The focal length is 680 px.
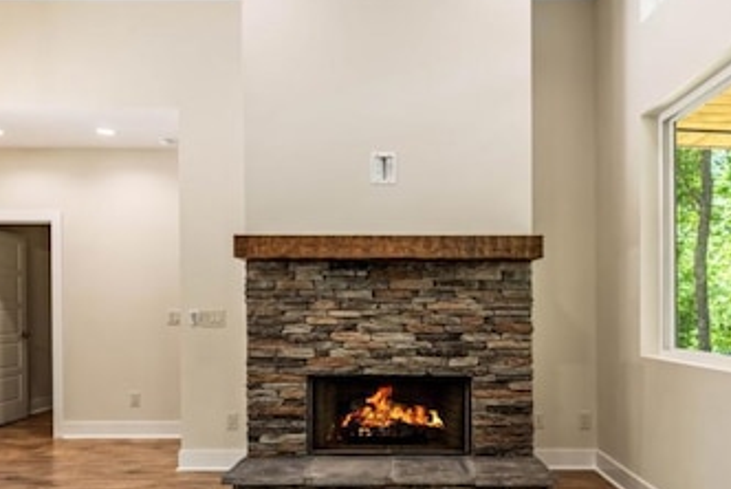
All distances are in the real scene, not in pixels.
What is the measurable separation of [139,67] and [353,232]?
7.24 ft

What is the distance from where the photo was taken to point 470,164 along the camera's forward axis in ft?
13.2

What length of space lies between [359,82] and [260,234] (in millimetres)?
1052

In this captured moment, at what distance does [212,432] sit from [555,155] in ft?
10.1

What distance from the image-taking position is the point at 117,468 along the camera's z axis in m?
4.61

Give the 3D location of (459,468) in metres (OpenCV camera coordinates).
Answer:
(0.50, 1.19, 3.51)

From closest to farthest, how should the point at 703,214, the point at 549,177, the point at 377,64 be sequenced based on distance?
the point at 703,214
the point at 377,64
the point at 549,177

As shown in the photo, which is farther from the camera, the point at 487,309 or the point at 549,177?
the point at 549,177

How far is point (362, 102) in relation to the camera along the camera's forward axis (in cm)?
405

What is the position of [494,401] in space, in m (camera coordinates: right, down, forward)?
(0.74, 0.91, 3.82)

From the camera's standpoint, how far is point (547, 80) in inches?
193

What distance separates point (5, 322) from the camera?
675 cm

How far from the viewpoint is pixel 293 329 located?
387 cm

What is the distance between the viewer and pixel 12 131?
18.2 ft

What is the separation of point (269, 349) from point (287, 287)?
0.37m

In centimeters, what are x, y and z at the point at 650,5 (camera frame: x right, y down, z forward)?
(157, -129, 398)

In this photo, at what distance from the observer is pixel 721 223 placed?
3.25 metres

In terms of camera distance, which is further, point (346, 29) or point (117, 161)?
point (117, 161)

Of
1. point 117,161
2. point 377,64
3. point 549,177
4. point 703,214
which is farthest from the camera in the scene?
point 117,161

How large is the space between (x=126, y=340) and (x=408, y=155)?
3.43 metres

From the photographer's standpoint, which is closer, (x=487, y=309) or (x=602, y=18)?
(x=487, y=309)

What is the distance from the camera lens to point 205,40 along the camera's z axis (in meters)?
5.02

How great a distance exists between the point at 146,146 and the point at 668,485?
16.1ft
